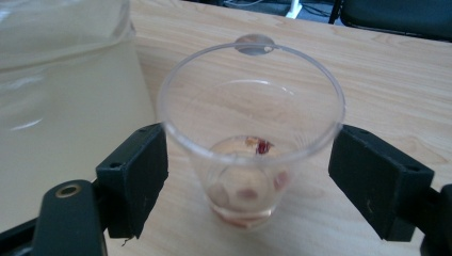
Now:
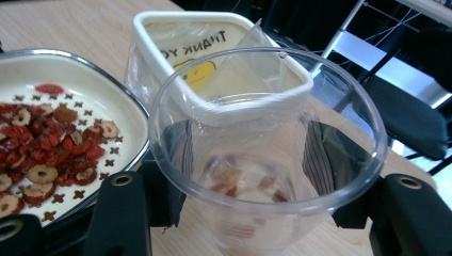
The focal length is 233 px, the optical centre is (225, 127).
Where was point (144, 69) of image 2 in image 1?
out of view
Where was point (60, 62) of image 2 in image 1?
out of view
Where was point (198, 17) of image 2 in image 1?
out of view
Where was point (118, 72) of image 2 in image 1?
out of view
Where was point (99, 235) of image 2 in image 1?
on the gripper
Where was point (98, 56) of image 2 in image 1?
out of view
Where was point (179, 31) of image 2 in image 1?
out of view
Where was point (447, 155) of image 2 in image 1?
out of view
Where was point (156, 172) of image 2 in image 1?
on the gripper
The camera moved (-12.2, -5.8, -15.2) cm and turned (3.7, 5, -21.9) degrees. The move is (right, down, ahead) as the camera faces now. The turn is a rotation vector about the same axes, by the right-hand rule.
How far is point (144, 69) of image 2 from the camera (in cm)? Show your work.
Same point in image 1: out of view, so can't triangulate
Depth ~ 22.5 cm
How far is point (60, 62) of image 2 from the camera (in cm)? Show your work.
Same point in image 1: out of view, so can't triangulate
Depth ~ 19.0 cm
